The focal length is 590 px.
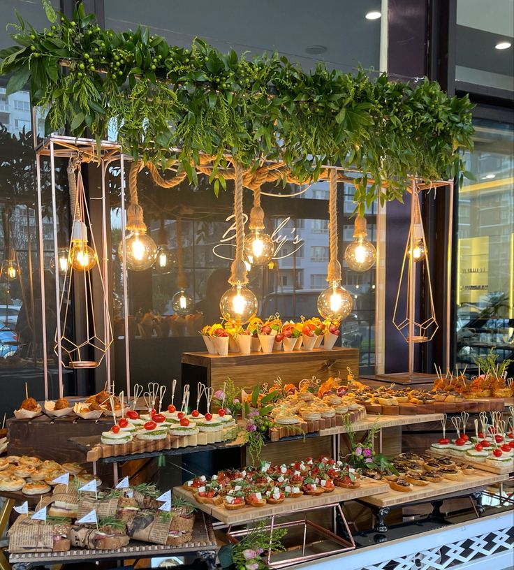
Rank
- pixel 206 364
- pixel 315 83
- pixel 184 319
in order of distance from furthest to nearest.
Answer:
pixel 184 319, pixel 206 364, pixel 315 83

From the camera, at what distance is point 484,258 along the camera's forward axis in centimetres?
647

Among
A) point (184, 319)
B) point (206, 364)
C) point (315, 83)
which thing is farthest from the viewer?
point (184, 319)

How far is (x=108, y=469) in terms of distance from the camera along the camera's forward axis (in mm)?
3443

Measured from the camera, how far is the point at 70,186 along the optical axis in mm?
3990

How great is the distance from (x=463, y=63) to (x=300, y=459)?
15.0ft

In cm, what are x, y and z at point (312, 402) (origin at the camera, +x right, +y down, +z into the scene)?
(36, 75, 378)

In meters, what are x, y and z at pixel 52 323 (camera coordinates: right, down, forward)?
(-1.56, 0.29, 4.51)

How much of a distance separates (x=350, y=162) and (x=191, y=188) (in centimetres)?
196

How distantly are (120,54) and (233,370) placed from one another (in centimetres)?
208

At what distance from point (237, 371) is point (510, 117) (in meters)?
4.66

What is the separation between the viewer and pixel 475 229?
645 centimetres

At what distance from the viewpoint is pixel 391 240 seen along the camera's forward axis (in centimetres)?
598

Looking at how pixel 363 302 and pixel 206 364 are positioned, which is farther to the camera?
pixel 363 302

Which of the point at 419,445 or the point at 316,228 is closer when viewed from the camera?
the point at 419,445

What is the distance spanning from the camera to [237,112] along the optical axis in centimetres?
318

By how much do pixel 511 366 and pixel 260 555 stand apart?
4.34 metres

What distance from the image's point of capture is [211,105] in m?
3.02

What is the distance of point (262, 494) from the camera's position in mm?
3217

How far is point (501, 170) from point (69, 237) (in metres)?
4.70

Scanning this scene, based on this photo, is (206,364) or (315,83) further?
(206,364)

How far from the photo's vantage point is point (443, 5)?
605 cm

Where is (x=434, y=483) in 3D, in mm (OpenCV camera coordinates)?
(1105, 1235, 3672)
